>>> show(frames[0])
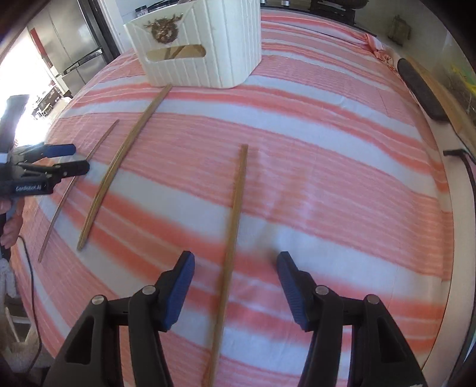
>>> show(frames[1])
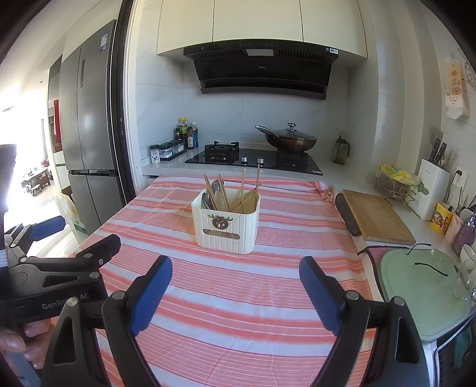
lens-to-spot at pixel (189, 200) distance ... 0.709 m
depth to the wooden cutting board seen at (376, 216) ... 0.472 m
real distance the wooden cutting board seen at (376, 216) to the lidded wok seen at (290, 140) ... 0.582 m
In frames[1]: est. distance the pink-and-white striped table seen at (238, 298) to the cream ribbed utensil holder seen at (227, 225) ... 0.168 m
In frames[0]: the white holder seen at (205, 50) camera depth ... 0.144 m
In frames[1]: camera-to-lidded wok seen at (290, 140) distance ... 0.878 m
